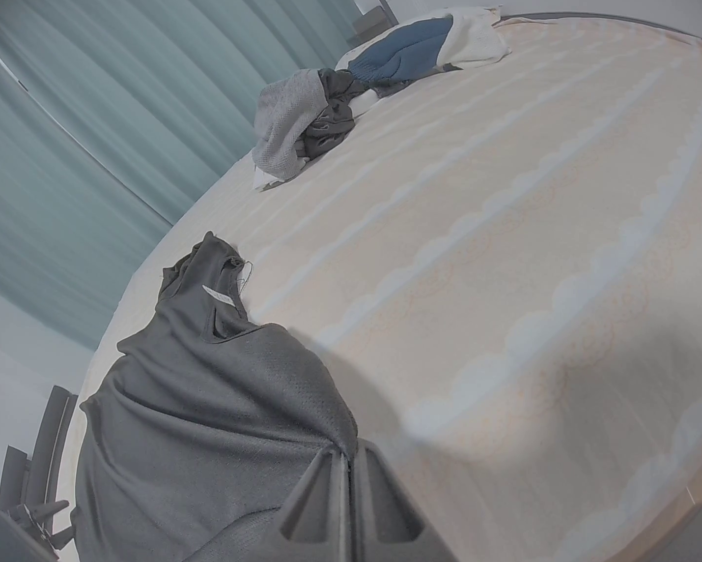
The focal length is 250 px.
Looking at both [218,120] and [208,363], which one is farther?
[218,120]

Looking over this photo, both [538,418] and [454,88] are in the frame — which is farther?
[454,88]

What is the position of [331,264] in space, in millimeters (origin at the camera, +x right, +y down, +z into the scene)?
(-15, -13, 202)

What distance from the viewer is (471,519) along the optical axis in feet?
0.208

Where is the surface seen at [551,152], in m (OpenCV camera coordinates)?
(0.148, -0.099, 0.152)

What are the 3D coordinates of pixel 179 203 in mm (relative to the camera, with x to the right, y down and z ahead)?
(-1071, -512, 1396)

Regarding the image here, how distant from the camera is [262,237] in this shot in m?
0.312

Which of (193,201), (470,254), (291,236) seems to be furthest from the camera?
(193,201)

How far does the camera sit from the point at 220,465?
12.0 cm

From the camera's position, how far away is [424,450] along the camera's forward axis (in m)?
0.089

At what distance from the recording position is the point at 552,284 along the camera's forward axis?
0.101 metres

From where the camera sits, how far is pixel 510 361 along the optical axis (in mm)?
93

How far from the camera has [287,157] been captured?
0.359m

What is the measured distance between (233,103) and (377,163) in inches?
57.40

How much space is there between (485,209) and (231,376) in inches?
7.85

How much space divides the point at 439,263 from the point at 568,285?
0.070 meters

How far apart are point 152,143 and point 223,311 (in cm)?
162.4

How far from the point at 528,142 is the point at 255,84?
61.98 inches

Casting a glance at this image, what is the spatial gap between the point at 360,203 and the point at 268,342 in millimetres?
152

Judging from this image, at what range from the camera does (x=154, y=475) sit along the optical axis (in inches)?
5.22

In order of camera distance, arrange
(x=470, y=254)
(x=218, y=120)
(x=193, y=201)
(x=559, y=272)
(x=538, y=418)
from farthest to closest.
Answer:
(x=193, y=201) → (x=218, y=120) → (x=470, y=254) → (x=559, y=272) → (x=538, y=418)

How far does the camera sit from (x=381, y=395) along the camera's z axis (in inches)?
4.51

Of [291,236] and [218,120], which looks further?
[218,120]
